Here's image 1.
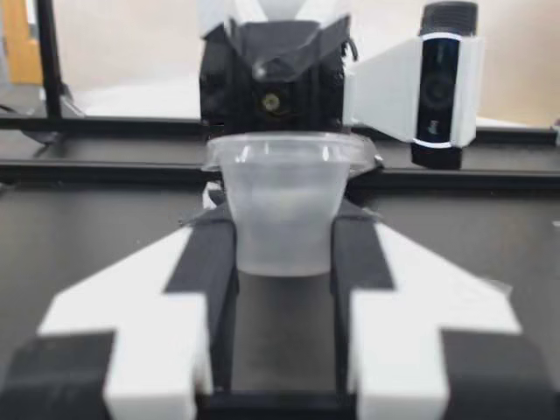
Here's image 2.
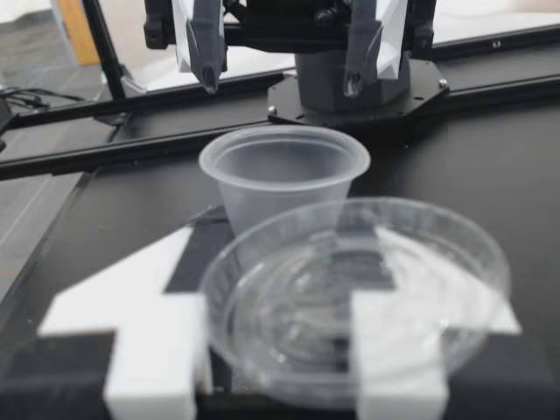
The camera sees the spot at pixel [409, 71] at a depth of 62 cm.
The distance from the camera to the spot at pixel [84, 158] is 68 cm.
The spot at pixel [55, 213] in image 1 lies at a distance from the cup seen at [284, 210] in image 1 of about 51 cm.
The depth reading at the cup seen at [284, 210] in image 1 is 10 cm.
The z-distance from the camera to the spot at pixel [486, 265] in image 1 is 49 cm.
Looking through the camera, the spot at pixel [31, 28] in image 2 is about 534 cm away.
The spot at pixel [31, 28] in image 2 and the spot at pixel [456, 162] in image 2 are 573 cm apart.
